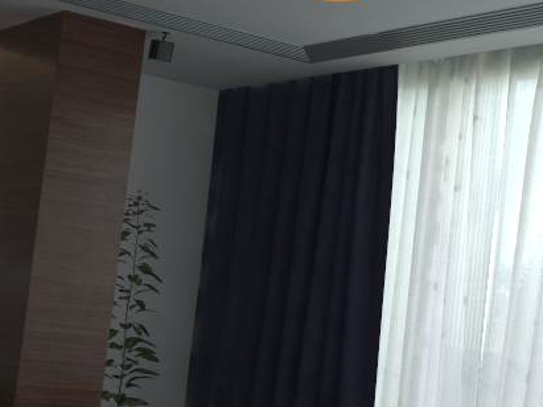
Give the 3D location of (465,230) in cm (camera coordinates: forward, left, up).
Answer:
(558, -89, -13)

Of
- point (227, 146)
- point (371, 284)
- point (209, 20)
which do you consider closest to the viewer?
point (209, 20)

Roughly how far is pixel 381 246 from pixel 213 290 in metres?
1.40

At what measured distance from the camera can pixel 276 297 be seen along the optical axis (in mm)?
6459

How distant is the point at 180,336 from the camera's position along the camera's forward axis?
7031 millimetres

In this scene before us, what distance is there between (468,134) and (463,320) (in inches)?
34.0

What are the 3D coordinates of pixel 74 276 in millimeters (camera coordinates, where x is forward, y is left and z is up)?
(5438, 925, -346)

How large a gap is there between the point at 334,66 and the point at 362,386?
1636 millimetres

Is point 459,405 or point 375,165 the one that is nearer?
point 459,405

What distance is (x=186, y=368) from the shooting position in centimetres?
706

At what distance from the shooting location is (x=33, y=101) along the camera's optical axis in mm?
5534

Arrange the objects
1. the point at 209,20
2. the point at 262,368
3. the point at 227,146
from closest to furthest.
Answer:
the point at 209,20 → the point at 262,368 → the point at 227,146

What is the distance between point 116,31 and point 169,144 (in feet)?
4.91

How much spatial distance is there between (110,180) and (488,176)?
1745 millimetres

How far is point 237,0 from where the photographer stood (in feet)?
16.2

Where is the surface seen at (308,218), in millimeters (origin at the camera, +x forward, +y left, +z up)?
(6321, -192, -81)

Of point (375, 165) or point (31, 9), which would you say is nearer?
point (31, 9)

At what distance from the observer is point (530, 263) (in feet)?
17.2

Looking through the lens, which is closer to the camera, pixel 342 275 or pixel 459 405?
pixel 459 405

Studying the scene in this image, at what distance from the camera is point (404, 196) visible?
5.89 metres

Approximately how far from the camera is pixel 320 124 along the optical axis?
6.36m

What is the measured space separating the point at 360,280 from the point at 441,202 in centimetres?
58

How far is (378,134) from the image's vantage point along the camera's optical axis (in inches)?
239
